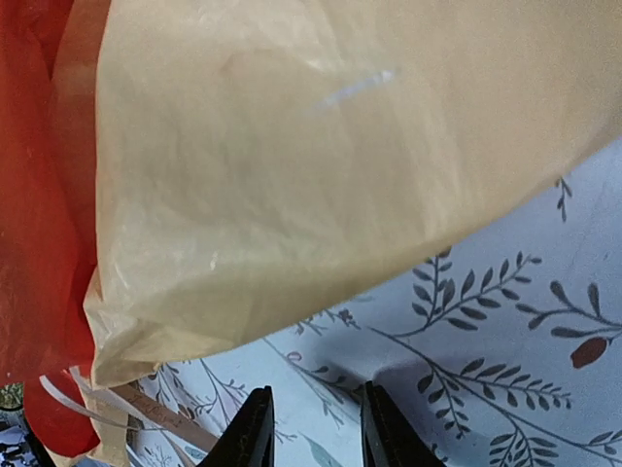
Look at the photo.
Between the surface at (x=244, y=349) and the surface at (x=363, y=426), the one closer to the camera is the surface at (x=363, y=426).
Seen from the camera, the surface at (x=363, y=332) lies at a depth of 0.094 meters.
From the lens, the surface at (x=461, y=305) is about 0.080 meters away.
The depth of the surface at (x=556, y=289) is 0.067 meters.
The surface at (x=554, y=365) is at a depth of 0.067 meters.
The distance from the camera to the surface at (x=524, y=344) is 0.072 meters.
